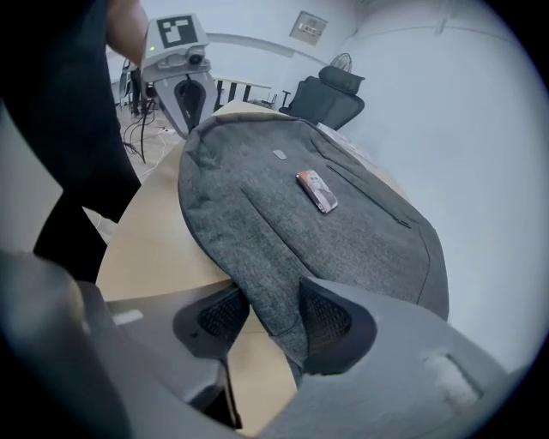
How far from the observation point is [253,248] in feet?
0.358

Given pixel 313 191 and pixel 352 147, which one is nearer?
pixel 313 191

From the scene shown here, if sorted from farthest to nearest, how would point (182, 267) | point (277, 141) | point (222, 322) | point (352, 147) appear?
1. point (352, 147)
2. point (277, 141)
3. point (182, 267)
4. point (222, 322)

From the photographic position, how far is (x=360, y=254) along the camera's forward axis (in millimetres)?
128

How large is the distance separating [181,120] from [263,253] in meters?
0.204

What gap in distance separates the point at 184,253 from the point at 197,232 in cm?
3.3

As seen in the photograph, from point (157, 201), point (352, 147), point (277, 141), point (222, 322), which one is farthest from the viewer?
point (352, 147)

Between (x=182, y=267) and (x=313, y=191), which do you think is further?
(x=313, y=191)

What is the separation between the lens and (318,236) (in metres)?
0.129

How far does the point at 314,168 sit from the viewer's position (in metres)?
0.187

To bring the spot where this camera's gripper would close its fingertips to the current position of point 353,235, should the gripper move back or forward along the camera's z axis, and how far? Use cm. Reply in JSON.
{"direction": "forward", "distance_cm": 3.1}

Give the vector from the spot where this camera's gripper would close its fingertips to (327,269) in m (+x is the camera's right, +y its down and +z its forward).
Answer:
(0.058, -0.001, 0.008)

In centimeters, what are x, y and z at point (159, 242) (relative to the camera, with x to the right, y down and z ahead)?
(-12.0, 2.8, 10.7)

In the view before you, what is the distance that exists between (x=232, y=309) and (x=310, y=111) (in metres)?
1.130

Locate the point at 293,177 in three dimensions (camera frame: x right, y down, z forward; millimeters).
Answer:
(27, -54, 176)

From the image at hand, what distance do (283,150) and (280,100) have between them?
97.29 inches

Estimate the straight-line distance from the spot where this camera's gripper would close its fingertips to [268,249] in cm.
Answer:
2.3

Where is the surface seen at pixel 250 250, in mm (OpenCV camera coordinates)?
(-20, 30, 107)

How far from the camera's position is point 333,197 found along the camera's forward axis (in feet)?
0.523

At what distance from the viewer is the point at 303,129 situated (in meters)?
0.251

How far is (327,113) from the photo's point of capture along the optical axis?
2.327 ft

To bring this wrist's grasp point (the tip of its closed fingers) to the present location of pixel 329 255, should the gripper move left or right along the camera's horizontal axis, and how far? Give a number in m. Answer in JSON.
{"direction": "right", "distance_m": 0.063}

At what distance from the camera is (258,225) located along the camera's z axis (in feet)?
0.393

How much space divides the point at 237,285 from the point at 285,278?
1.62 inches

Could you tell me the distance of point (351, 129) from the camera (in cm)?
104.4

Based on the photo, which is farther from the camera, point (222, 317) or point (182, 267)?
point (182, 267)

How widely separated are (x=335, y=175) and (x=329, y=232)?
106 millimetres
